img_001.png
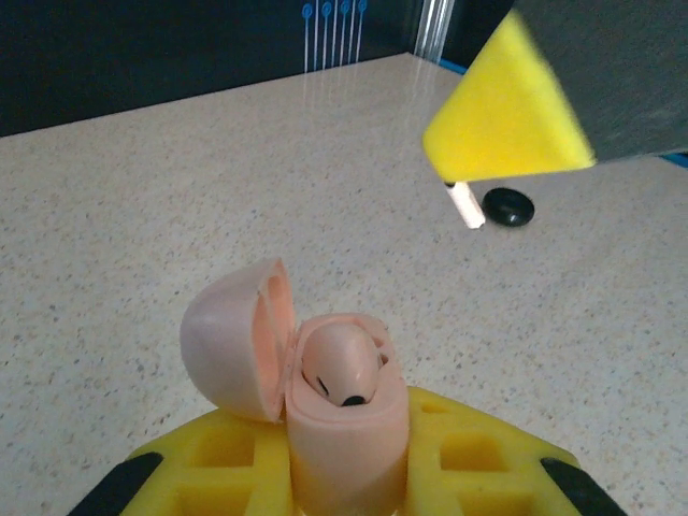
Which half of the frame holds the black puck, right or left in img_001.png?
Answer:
right
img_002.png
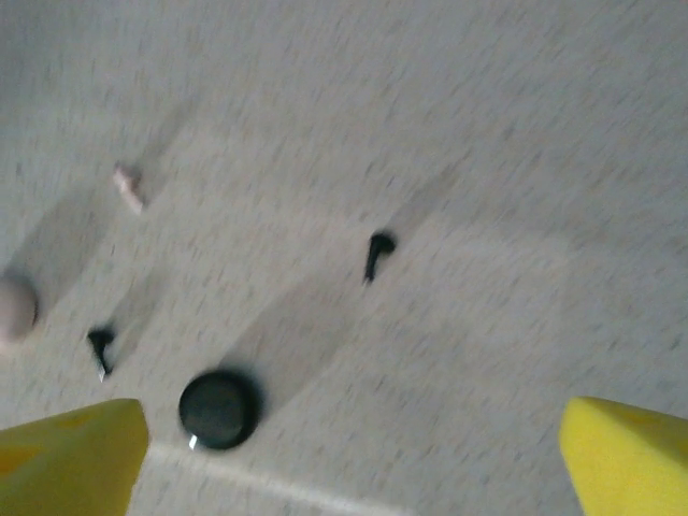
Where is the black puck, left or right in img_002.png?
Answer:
left
